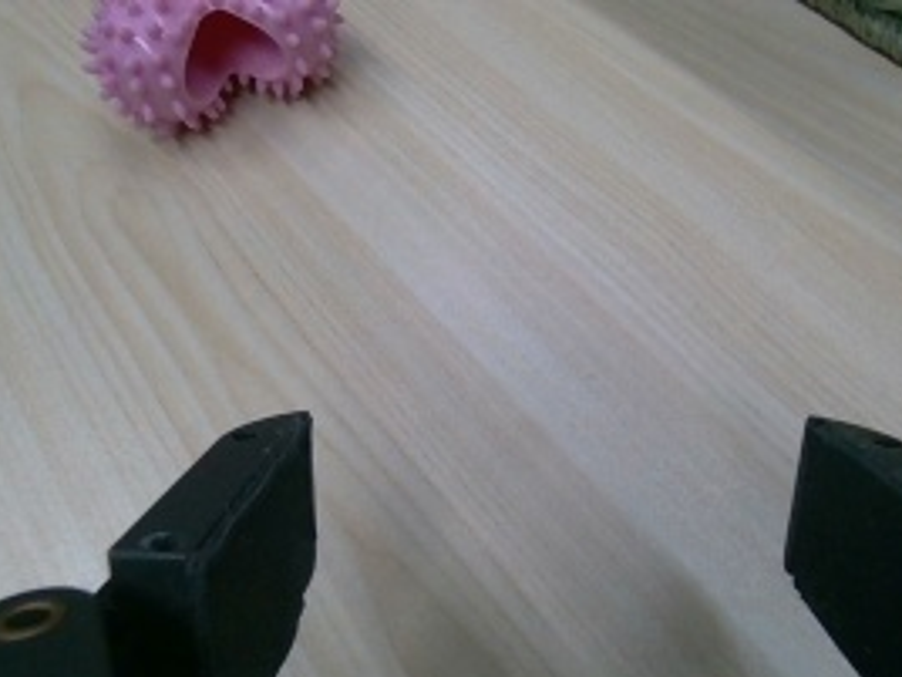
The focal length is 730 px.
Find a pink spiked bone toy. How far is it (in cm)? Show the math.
Location: (169, 48)
Opposite edges: (85, 67), (328, 67)
Size in pixels = 328 - 85 = 243 px
Real size ≈ 5.3 cm
Depth = focal length × real size / size in pixels = 730 × 5.3 / 243 = 15.9 cm
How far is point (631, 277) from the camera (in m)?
0.156
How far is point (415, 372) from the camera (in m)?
0.148
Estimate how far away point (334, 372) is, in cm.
14.8
